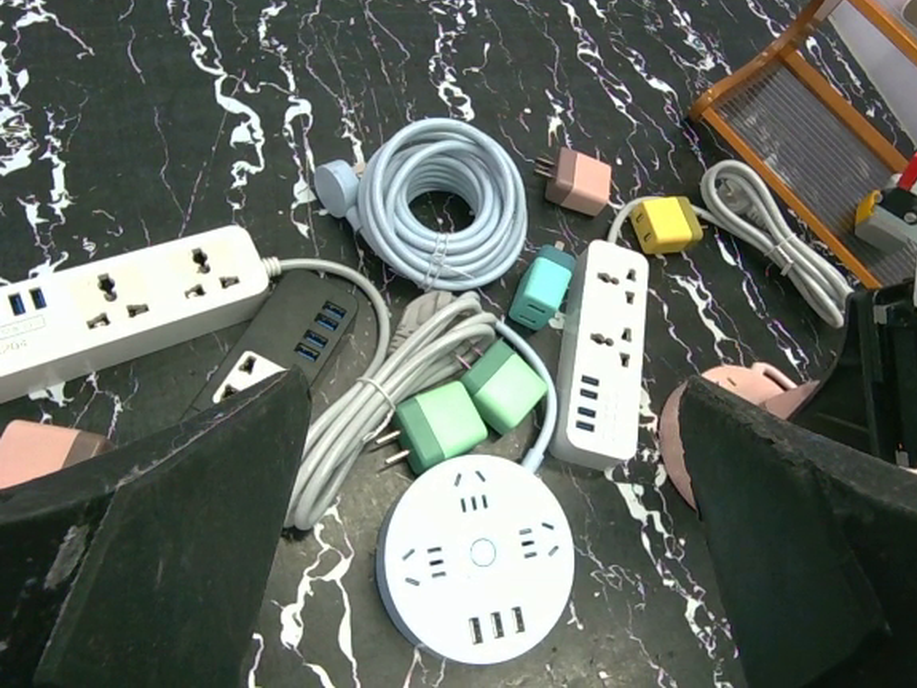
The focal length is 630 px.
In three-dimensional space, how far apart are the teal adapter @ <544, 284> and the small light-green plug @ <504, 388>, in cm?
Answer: 7.5 cm
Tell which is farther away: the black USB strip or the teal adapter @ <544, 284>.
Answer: the teal adapter
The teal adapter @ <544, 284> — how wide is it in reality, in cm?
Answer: 2.8 cm
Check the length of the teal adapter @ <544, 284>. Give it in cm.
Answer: 5.8 cm
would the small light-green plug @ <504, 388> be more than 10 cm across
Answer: no
